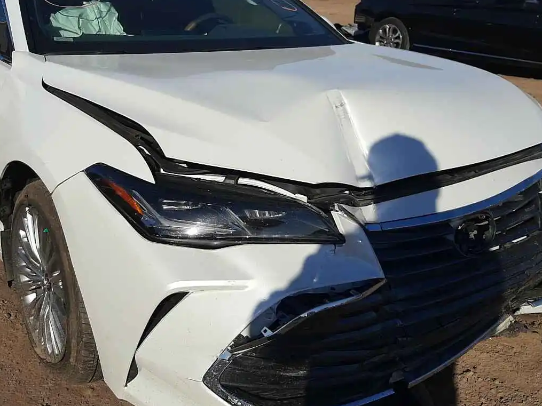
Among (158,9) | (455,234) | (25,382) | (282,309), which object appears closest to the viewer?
(282,309)

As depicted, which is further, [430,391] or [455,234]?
[430,391]

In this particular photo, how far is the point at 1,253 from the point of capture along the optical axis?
9.09 feet

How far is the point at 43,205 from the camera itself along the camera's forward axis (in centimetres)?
226

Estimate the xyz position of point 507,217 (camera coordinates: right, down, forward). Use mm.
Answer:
(776, 48, 2254)

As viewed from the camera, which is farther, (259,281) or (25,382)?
(25,382)

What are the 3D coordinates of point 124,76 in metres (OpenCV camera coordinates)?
(-0.51, -0.44, 2.28)

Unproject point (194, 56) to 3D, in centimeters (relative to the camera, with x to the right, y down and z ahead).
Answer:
(-31, -60, 267)

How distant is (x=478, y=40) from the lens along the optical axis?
30.3 feet

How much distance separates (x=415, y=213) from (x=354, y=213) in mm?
190

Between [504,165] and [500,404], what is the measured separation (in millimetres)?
945

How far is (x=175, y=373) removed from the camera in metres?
1.85

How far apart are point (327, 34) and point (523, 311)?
170cm

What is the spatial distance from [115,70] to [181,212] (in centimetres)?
78

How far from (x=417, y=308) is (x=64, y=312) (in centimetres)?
120

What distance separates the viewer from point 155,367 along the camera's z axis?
1900 millimetres

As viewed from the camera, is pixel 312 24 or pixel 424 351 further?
pixel 312 24

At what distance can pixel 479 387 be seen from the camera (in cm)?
271

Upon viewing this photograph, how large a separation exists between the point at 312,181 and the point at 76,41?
1323 millimetres

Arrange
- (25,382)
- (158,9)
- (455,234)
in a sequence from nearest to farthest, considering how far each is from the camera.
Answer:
1. (455,234)
2. (25,382)
3. (158,9)

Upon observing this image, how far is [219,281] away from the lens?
1.76 m

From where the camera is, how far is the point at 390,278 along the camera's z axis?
6.12ft

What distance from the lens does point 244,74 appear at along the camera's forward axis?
2.37m
